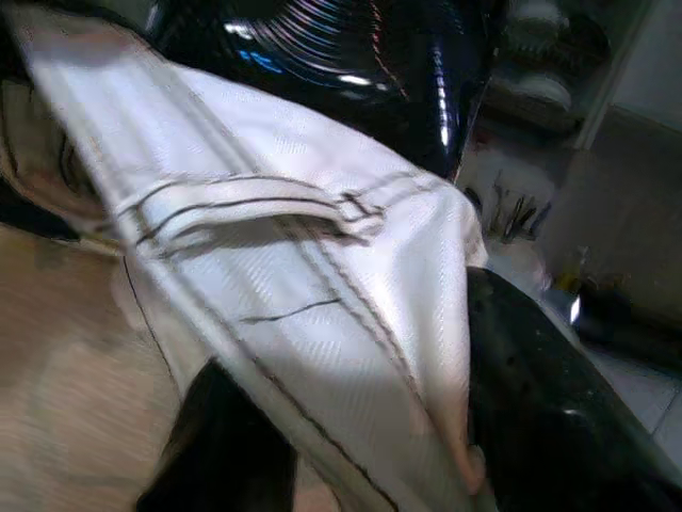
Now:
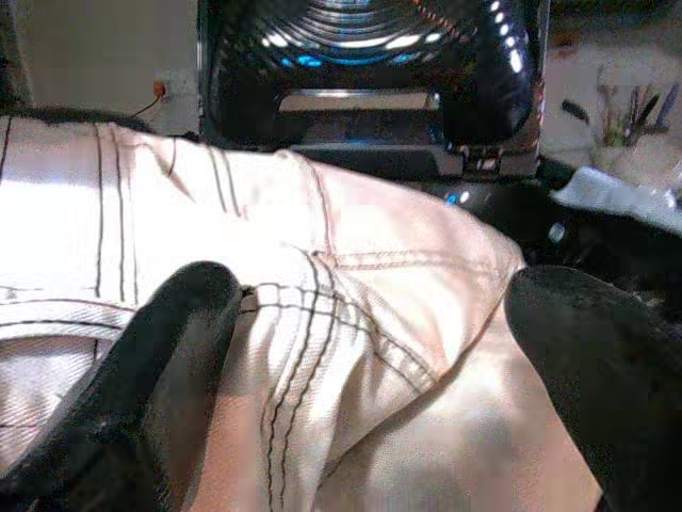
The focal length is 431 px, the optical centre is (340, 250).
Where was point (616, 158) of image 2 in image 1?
[494, 248]
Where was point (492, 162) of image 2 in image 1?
hidden
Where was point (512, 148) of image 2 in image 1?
hidden
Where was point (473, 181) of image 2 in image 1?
hidden
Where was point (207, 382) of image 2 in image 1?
on the gripper
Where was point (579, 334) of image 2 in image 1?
on the gripper
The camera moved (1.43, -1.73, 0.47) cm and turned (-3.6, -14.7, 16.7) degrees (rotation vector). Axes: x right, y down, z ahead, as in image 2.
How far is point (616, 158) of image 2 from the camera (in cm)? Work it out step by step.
In image 1: (494, 248)
Lens distortion: small
Without the rotation = (494, 248) rotated by (3.6, 14.7, -16.7) degrees = (622, 151)
Shift in y = 151 − 158 = -7 px, too small to triangulate
Estimated depth ≈ 113.8 cm
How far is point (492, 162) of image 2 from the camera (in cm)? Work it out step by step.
In image 1: hidden, so can't triangulate
Estimated depth ≈ 50.7 cm
